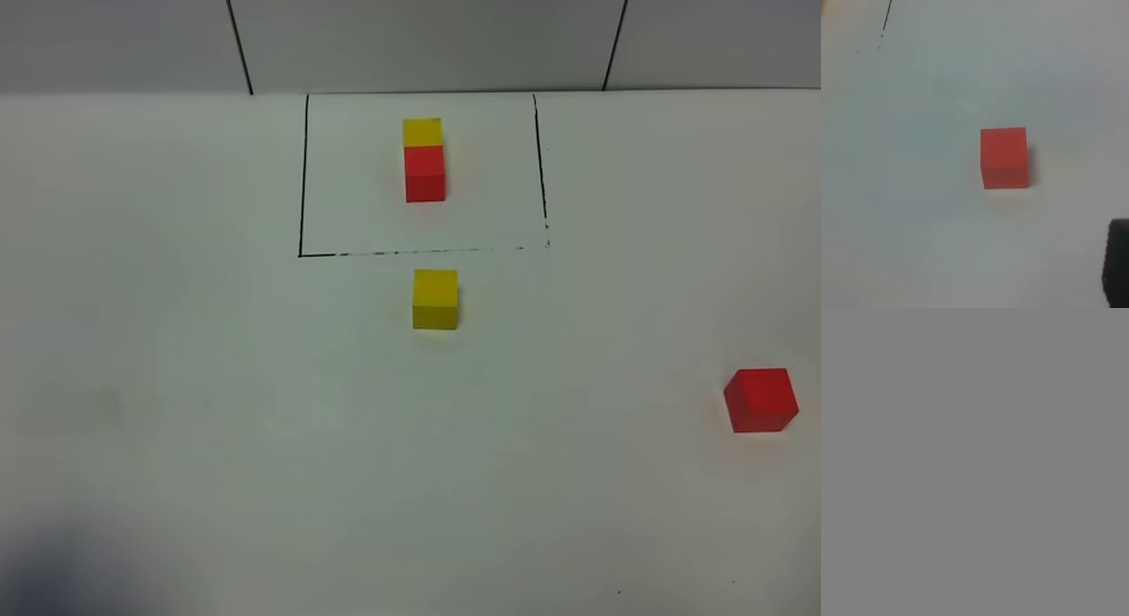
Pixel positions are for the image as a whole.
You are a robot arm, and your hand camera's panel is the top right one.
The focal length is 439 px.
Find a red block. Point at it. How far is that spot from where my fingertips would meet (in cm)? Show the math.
Where the fingertips would meet: at (943, 244), depth ≈ 12.0 cm
Red block: at (1004, 158), depth ≈ 37.3 cm
Ahead = object depth - fingertip depth = 37.3 - 12.0 = 25.3 cm
Right of the fingertips ≈ 5.7 cm
Down from the fingertips ≈ -1.0 cm
Straight-line distance = sqrt(ahead^2 + right^2 + down^2) = sqrt(25.3^2 + 5.7^2 + (-1.0)^2) = 26.0 cm
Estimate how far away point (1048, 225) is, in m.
0.36
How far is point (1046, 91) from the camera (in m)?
0.45
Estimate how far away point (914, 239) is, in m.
0.38
